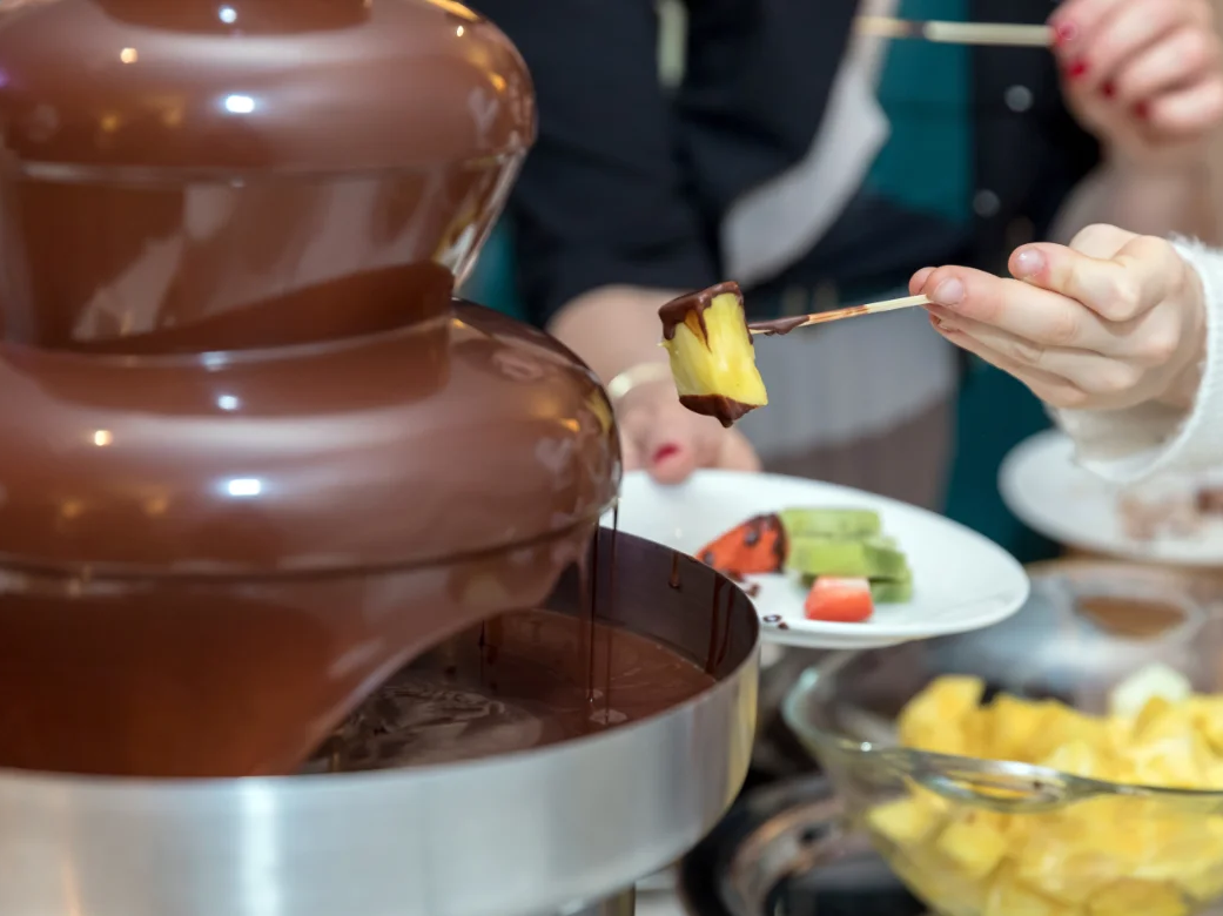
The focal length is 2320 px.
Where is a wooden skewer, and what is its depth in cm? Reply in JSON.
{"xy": [958, 31], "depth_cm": 118.7}
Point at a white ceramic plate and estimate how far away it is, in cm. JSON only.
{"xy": [780, 600], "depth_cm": 86.2}
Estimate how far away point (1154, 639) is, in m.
0.98
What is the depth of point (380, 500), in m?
0.60
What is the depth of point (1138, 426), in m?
0.87
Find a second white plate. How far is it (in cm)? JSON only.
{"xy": [1213, 538], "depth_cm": 138.1}
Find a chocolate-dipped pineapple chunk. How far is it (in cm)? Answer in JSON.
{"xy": [712, 352], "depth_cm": 70.8}
